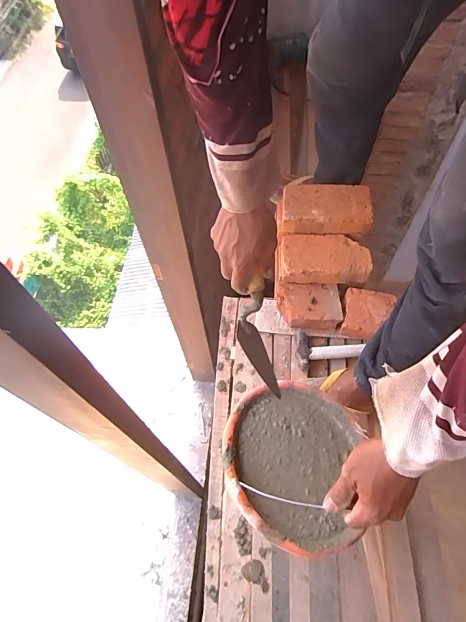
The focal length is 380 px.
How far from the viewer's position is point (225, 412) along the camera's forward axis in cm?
99.7

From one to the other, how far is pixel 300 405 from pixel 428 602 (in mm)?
392

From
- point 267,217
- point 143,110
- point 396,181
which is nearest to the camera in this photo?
point 267,217

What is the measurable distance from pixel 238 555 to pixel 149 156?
2.686 ft

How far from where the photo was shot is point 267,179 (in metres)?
0.465

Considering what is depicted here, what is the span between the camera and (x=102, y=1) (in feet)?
1.955

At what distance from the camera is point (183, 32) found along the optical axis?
0.353 m

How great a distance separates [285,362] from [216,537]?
53.0 cm

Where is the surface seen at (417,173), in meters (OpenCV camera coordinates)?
(0.911, -0.679, 1.864)

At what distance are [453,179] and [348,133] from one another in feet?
1.416

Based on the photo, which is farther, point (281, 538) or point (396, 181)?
point (396, 181)

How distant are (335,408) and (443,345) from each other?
0.329 metres

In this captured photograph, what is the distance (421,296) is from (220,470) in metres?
0.718

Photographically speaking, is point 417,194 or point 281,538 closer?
point 281,538

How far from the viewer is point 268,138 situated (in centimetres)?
44.3

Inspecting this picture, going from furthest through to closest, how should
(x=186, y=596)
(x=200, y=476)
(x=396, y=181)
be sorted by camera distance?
(x=396, y=181), (x=200, y=476), (x=186, y=596)

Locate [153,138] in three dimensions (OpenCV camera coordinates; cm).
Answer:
(-16.7, -36.3, 79.7)

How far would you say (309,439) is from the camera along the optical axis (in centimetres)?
63.0

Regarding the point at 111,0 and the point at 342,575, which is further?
the point at 342,575

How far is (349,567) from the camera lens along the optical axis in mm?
662

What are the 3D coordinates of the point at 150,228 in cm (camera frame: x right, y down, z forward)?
(-23.2, -23.0, 105.5)

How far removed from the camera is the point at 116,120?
2.476ft

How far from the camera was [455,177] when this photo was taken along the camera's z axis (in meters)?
0.430
